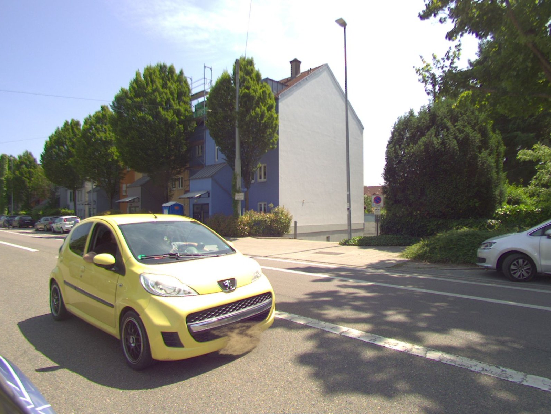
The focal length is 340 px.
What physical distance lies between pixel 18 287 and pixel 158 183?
22594 mm

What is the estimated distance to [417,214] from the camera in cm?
1550

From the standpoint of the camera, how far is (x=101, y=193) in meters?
40.9

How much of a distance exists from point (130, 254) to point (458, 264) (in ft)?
29.1

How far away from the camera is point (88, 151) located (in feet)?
113

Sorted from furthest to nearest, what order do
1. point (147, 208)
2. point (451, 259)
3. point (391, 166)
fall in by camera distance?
point (147, 208) > point (391, 166) > point (451, 259)

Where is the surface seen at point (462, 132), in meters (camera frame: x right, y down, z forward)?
(9.07, -3.50, 16.32)

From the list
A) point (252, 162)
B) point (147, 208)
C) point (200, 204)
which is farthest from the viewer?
point (147, 208)

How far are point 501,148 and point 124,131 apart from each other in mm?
24902

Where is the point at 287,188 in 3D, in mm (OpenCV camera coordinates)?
(842, -1258, 24278)

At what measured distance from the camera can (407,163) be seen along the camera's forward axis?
48.1 feet

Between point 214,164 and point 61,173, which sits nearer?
point 214,164

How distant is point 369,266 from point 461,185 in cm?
663

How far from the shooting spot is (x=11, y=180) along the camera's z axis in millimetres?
54455

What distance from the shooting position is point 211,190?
24.9 metres

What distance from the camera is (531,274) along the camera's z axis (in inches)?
293

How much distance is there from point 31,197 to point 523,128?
6521cm

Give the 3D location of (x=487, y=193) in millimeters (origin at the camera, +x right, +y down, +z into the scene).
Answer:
(8912, -570, 14082)

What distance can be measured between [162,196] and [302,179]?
15810 mm

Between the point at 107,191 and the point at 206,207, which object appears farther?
the point at 107,191

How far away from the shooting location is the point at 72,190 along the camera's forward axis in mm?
44056

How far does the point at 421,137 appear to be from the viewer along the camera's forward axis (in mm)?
15026

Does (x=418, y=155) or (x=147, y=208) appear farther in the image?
(x=147, y=208)
